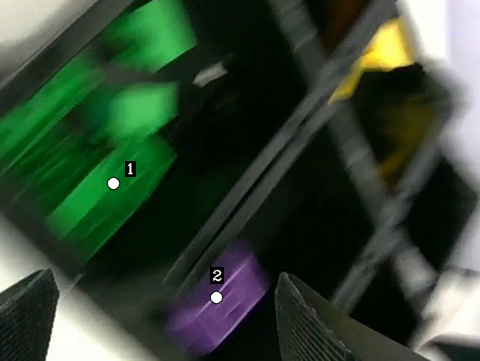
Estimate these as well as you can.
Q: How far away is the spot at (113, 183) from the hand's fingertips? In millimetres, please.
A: Roughly 132 millimeters.
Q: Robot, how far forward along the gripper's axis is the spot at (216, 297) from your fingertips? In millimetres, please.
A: 89 millimeters or so.
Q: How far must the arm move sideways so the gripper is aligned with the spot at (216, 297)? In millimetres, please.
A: My estimate is 25 millimeters right.
